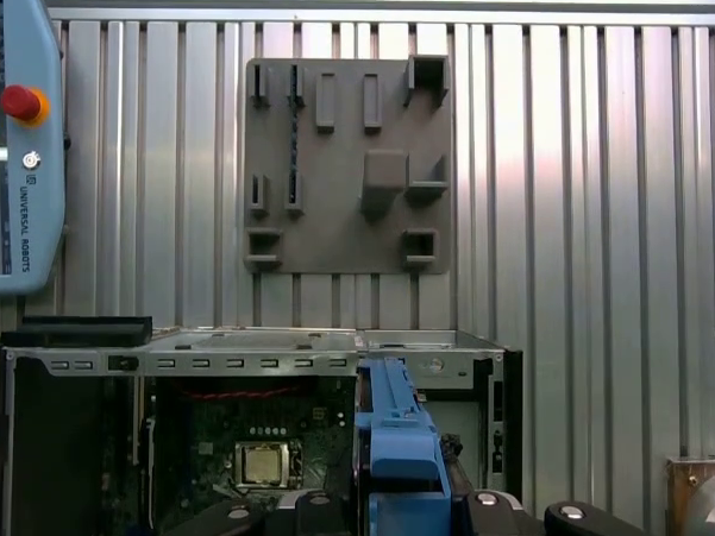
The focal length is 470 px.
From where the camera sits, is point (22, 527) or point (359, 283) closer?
point (22, 527)

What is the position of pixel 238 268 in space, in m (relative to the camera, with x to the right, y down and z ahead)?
(-0.119, 0.000, 0.474)

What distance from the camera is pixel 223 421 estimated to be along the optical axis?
0.452 m

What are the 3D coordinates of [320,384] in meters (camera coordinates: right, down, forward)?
(-0.036, 0.113, 0.455)

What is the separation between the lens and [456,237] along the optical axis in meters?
0.482

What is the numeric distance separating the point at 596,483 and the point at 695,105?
0.407 m

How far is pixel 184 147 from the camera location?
0.480 m

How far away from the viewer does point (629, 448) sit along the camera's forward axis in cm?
47.1

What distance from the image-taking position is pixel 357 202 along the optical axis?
0.473 m

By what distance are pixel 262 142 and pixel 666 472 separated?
531 mm

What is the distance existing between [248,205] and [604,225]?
36.1cm

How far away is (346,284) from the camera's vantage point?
0.475 m

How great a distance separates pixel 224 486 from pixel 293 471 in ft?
0.224

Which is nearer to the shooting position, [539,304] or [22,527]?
[22,527]

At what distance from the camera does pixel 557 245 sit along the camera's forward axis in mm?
480

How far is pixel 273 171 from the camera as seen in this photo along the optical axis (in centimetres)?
47.2

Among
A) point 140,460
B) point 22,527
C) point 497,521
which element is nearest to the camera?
point 497,521

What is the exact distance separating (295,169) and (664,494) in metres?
0.498

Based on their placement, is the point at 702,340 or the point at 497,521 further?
the point at 702,340

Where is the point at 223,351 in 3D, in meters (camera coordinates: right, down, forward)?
(-0.088, 0.054, 0.307)

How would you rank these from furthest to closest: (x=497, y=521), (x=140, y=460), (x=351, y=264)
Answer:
(x=351, y=264) > (x=140, y=460) > (x=497, y=521)

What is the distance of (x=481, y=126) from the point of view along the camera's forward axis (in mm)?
486

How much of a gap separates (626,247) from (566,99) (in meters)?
0.166
